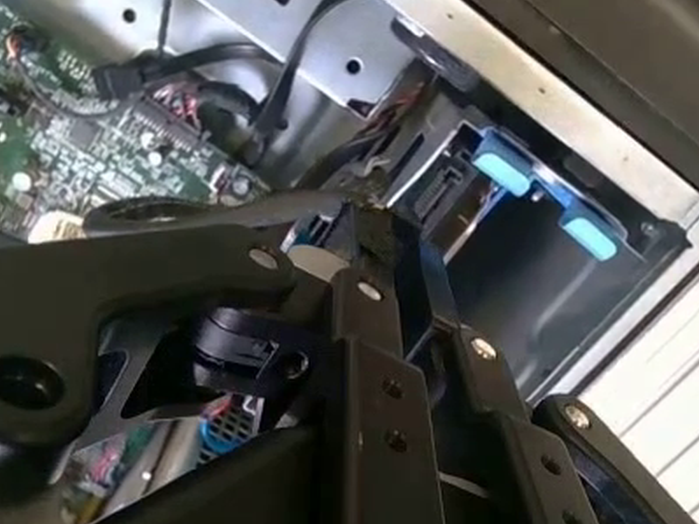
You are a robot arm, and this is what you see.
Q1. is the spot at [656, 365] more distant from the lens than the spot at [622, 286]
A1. Yep

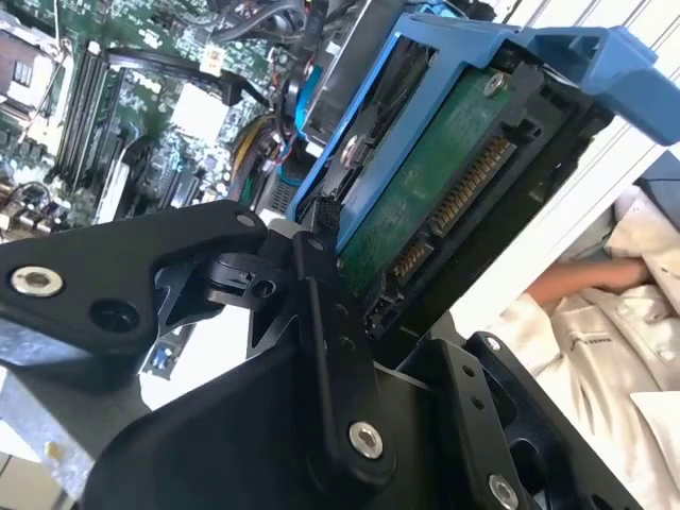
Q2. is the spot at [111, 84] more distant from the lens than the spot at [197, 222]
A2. Yep

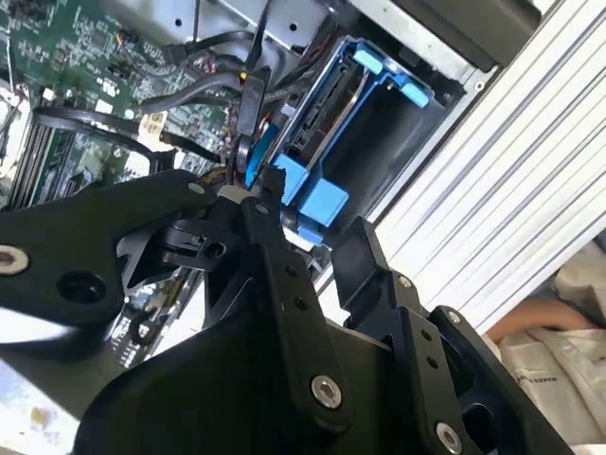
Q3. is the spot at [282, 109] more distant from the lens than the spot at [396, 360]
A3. Yep

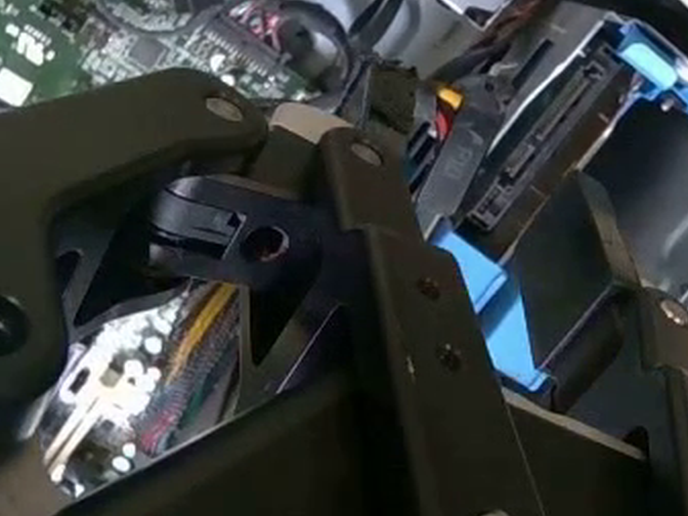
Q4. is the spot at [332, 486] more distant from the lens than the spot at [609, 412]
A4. Nope

